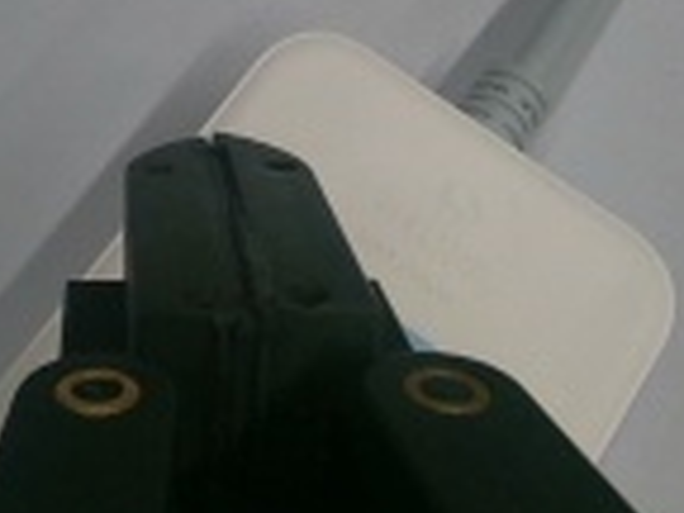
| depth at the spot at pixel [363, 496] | 0.07 meters. |
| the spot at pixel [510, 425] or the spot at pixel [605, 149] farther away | The spot at pixel [605, 149]. |
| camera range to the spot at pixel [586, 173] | 0.19 meters. |
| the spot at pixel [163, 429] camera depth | 0.07 meters. |
